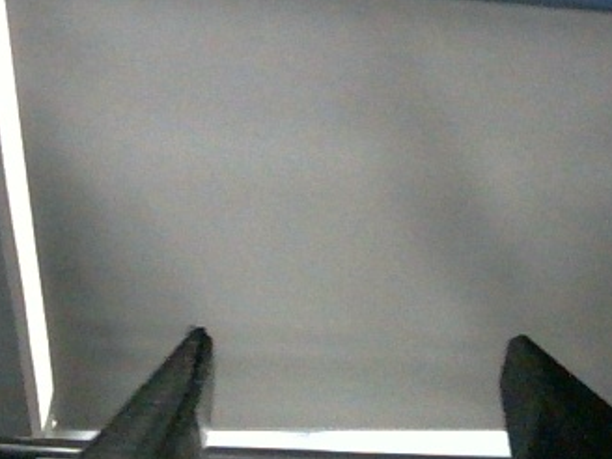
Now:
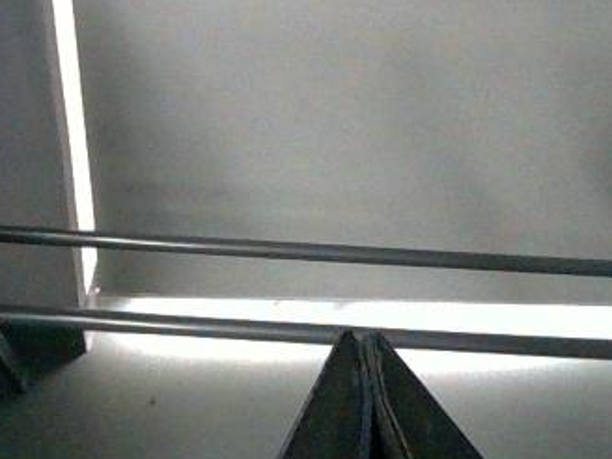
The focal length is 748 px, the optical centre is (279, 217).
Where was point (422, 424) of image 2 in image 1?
on the gripper
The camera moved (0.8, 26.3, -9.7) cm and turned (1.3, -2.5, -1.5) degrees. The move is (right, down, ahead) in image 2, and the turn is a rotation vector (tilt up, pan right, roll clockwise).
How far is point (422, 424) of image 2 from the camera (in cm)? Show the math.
In image 1: it moves with the camera, so can't triangulate
Depth by eye: about 7.8 cm
